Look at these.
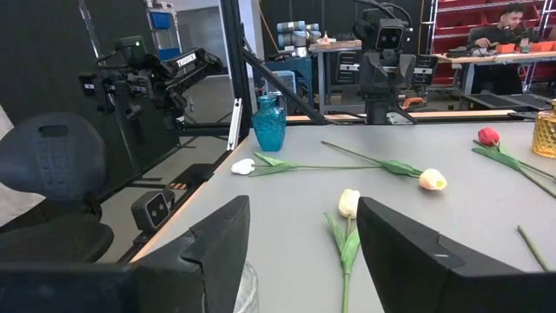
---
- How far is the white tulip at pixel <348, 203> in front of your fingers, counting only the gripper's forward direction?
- 25.9 cm
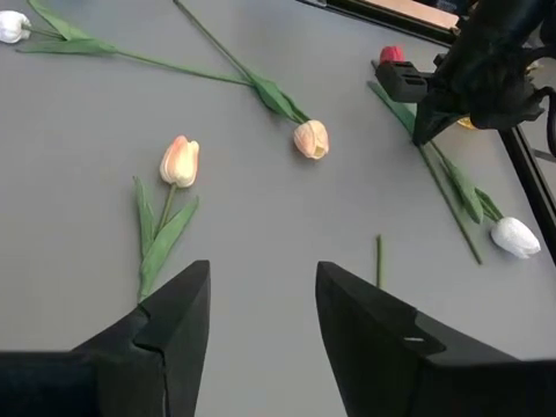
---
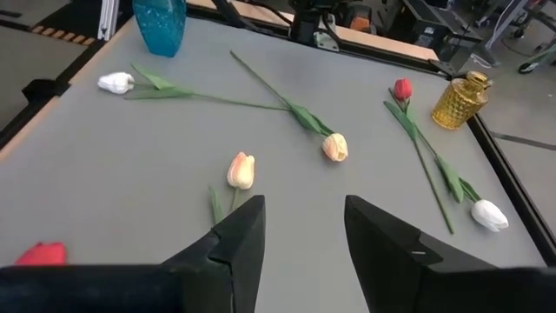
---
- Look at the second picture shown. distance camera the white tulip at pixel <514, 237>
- 39.0 cm
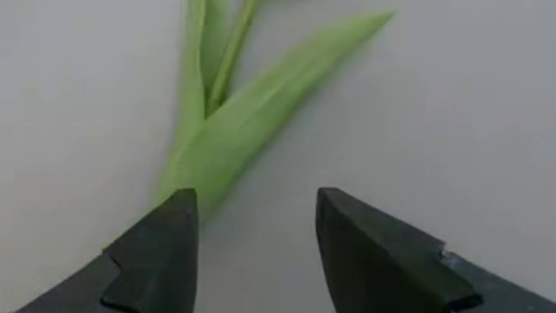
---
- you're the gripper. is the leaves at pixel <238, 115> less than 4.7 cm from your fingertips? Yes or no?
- yes
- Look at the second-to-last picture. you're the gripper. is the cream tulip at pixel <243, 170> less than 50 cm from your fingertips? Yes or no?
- yes
